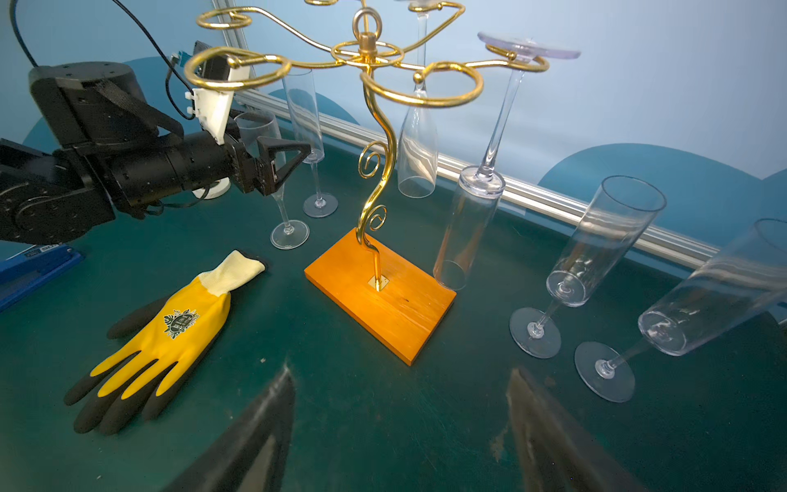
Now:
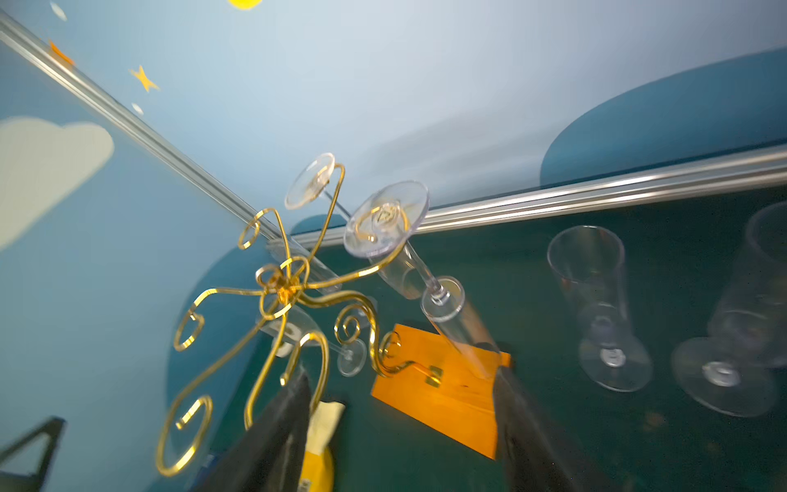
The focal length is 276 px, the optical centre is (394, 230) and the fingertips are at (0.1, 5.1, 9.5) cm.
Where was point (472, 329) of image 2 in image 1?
[471, 241]
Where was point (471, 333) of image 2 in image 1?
[470, 242]
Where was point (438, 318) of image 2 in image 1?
[475, 194]
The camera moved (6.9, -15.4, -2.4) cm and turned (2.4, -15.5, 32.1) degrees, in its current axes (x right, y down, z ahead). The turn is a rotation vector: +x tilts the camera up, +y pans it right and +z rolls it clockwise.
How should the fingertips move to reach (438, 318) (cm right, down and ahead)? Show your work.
Match in image 1: (475, 194)
Lens distortion: small
Without the rotation = (475, 194) rotated by (-2.4, 15.5, -32.1) degrees = (526, 139)
Shift in y = 139 - 318 = -179 px
Pixels from centre = 139 - 230 = -91 px
Depth = (focal length * move down - pixels from centre * move ahead) / shift = (276 * (-15.4) - (-91) * (-2.4)) / (-179) = (-4250.4 - 218.4) / (-179) = -4468.8 / (-179) = 25.0 cm
Right of the camera ≈ 4.0 cm
Down from the camera ≈ 7.5 cm
Offset = (right, down, depth) - fingertips = (4.0, 7.5, 25.0) - (0.1, 5.1, 9.5) = (3.9, 2.4, 15.5) cm
Is that point where the fingertips would close? no
